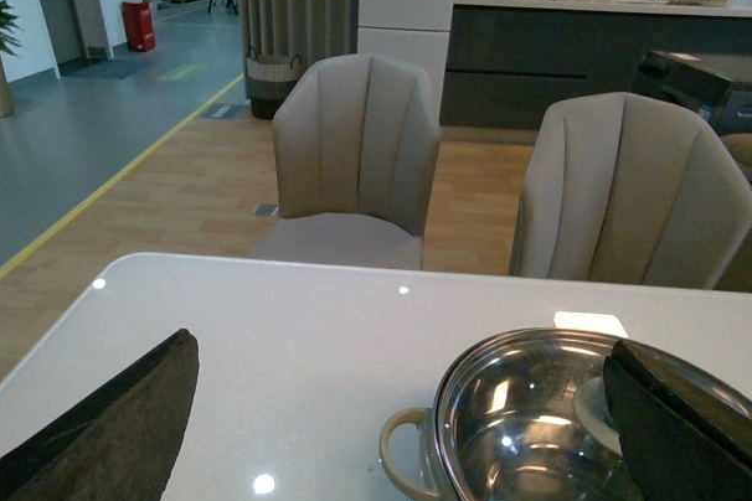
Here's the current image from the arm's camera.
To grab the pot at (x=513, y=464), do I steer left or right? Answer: Hmm, right.
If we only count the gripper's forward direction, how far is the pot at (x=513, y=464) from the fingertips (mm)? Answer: About 195mm, forward only.
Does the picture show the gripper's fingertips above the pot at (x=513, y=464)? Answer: Yes.
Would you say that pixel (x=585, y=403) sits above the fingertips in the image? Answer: No.
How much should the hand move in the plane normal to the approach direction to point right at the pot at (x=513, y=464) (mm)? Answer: You'd move 128mm right and 302mm down.
